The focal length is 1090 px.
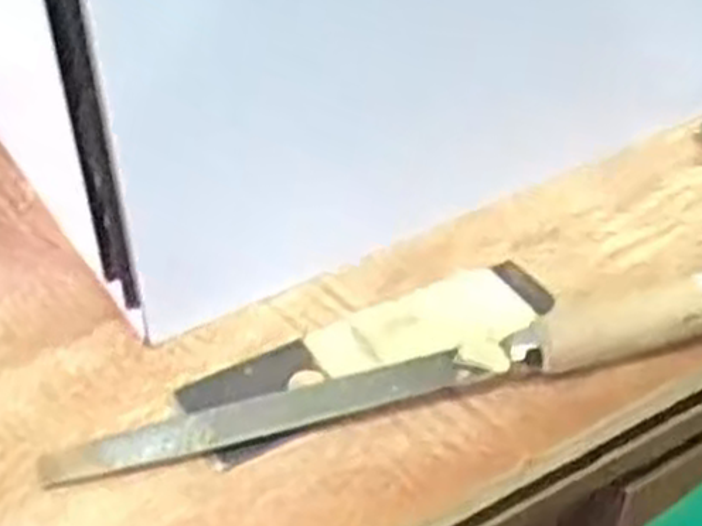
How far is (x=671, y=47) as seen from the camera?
0.85 metres

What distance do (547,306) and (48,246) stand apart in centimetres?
25.0

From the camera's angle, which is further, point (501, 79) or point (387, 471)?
point (501, 79)

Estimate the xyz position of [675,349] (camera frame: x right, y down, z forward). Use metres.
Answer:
(0.147, 0.039, 0.492)

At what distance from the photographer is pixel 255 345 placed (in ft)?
1.64

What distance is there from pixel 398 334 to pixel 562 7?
1.327 ft

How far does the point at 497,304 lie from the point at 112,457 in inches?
7.52

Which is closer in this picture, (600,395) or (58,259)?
(600,395)

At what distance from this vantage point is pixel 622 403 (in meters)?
0.49

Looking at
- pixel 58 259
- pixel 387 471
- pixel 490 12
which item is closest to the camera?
pixel 387 471

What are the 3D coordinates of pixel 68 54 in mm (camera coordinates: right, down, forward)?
(-104, -77, 408)

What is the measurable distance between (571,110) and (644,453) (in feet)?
1.52

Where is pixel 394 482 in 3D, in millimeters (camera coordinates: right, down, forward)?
(18, 90, 442)

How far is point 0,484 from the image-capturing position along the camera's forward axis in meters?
0.44

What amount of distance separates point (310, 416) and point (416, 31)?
1.481 ft

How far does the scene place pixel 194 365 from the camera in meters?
0.49

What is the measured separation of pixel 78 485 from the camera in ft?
1.44

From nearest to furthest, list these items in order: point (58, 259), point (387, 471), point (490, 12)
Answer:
point (387, 471)
point (58, 259)
point (490, 12)

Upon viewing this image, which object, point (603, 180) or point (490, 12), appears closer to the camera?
point (603, 180)

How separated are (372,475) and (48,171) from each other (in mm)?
253

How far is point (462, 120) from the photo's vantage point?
932 mm

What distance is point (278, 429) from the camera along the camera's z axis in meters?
0.45

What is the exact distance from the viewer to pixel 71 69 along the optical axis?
411 mm
